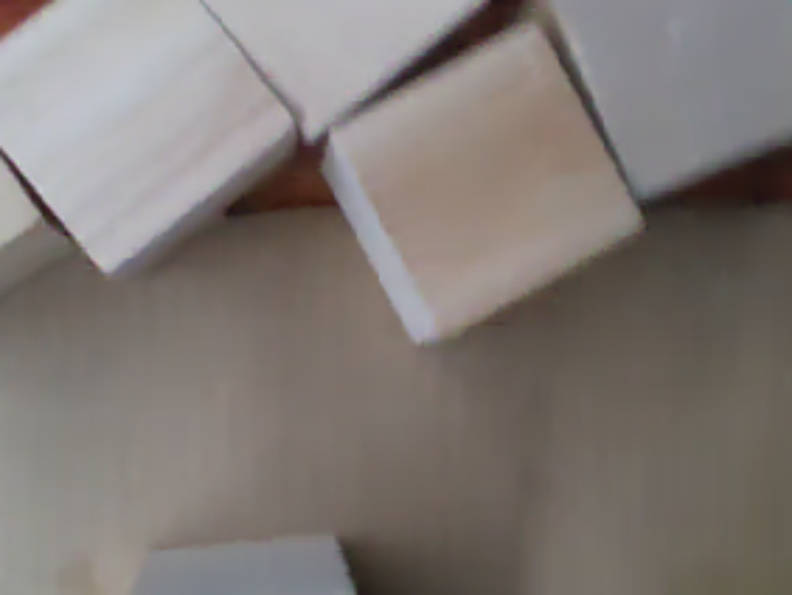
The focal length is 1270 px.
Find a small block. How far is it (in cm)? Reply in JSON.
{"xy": [481, 195], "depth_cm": 31.9}
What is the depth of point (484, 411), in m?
0.382
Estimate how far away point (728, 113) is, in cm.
32.7
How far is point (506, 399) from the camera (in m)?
0.383
